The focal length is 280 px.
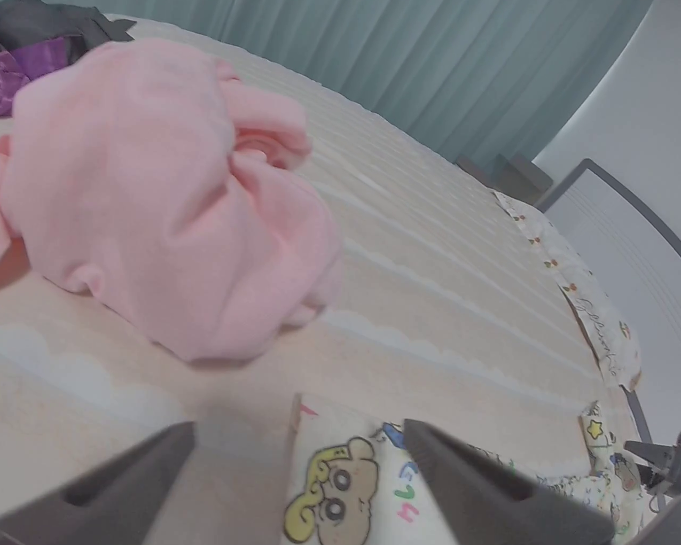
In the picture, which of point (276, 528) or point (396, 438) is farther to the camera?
point (396, 438)

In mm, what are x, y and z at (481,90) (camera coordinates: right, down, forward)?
(706, -873, 1155)

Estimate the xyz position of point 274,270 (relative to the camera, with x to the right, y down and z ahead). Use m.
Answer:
(-0.021, -0.001, 0.089)

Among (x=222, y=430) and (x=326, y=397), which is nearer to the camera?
(x=222, y=430)

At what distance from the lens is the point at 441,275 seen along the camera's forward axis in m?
0.274

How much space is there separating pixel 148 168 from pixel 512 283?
48.8 cm

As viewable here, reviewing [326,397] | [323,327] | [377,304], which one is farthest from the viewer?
[377,304]

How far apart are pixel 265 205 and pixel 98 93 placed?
7.6 centimetres

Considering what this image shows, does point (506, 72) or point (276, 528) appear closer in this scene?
point (276, 528)

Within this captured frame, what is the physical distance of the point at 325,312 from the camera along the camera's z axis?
0.514 ft

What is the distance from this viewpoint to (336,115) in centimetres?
55.9

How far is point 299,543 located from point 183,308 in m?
0.094

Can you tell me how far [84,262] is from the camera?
3.12 inches

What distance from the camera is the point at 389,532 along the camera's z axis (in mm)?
90

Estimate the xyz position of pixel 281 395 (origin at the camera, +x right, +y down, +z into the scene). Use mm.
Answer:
(-24, 53, 110)

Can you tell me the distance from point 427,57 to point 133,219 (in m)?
1.436

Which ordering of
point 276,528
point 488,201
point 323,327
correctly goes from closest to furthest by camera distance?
point 276,528, point 323,327, point 488,201

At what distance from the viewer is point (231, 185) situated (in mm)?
83

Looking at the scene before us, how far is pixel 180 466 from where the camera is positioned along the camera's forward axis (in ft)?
0.230

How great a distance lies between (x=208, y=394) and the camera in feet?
0.307

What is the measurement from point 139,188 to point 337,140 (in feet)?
1.285

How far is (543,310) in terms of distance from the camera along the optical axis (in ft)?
1.450

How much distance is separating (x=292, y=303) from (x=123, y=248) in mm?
59
